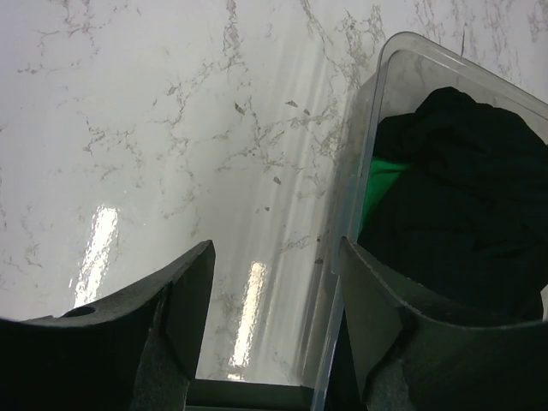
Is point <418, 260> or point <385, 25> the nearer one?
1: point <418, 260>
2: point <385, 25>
1
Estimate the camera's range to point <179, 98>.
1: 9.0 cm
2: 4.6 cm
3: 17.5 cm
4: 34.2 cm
4
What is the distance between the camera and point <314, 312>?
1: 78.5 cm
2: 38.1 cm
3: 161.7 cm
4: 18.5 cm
2
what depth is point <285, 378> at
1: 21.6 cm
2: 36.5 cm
2
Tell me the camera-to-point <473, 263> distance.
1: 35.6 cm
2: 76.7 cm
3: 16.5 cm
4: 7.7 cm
1
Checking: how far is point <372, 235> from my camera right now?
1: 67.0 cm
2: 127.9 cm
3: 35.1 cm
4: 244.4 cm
3
